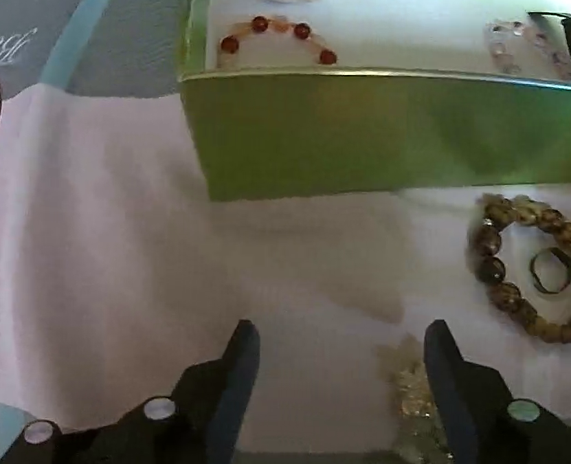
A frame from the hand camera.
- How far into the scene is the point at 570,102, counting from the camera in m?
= 0.098
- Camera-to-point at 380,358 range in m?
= 0.139
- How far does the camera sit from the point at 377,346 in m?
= 0.141
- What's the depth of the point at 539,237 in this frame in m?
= 0.156
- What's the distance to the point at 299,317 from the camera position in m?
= 0.143
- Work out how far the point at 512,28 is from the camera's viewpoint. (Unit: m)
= 0.193
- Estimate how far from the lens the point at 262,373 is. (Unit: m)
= 0.137
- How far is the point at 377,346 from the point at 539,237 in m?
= 0.085
